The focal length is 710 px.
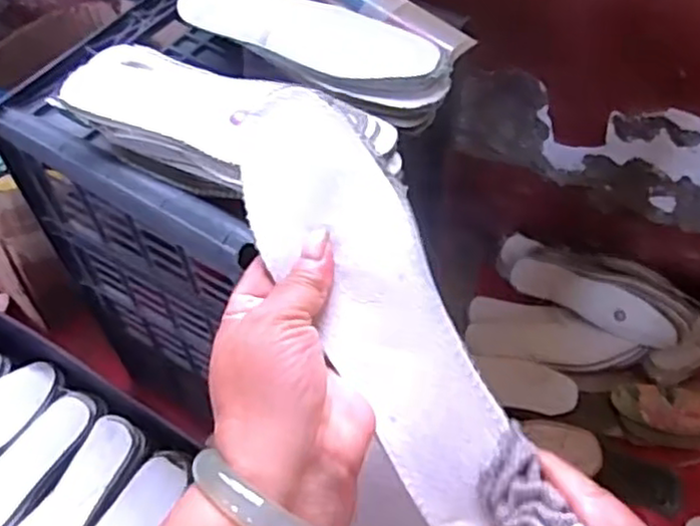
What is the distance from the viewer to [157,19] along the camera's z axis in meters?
0.651

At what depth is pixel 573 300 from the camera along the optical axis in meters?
0.964

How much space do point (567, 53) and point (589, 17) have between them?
5.4 cm

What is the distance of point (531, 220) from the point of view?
100.9cm

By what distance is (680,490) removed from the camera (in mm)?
849

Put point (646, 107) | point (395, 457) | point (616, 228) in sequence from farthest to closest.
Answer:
1. point (616, 228)
2. point (646, 107)
3. point (395, 457)

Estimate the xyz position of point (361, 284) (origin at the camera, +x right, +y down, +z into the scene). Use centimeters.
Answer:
(0.6, 1.0, 33.6)

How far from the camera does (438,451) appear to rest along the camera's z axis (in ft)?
1.059

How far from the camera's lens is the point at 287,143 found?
1.140ft

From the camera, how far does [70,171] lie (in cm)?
56.1

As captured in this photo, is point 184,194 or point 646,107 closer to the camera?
point 184,194

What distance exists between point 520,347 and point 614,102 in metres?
0.344

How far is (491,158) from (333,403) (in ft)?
2.247

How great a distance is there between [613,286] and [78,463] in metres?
0.677

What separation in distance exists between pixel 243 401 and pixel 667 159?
69.7 cm

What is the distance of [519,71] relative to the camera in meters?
0.817

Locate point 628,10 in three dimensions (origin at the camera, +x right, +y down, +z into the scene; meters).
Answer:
(0.284, -0.257, 0.701)

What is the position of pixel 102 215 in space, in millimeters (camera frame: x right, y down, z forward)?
(-215, -42, 624)

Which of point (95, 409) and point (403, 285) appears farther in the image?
point (95, 409)

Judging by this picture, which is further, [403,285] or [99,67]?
[99,67]

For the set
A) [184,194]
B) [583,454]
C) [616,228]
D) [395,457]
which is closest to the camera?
[395,457]

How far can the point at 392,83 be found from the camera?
55.3cm

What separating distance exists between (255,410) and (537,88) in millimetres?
654
